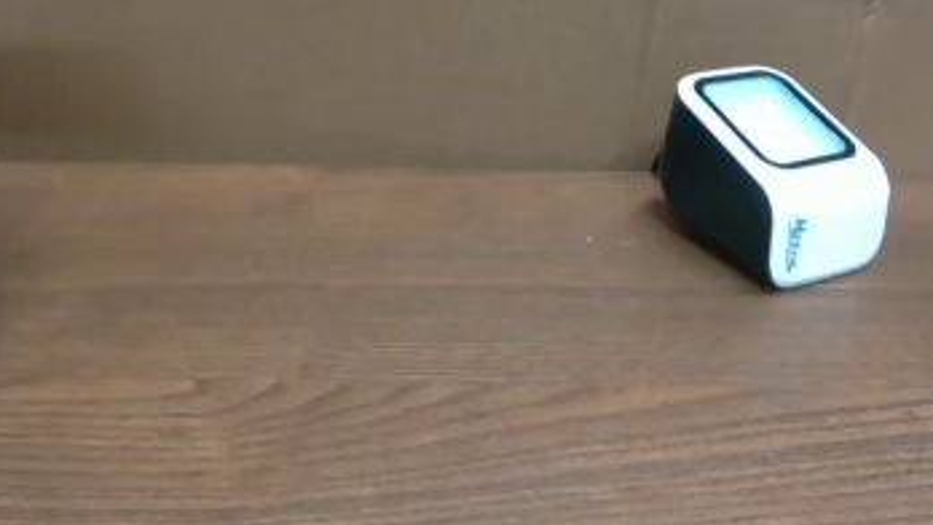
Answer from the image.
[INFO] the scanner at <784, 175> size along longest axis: 14.5 cm
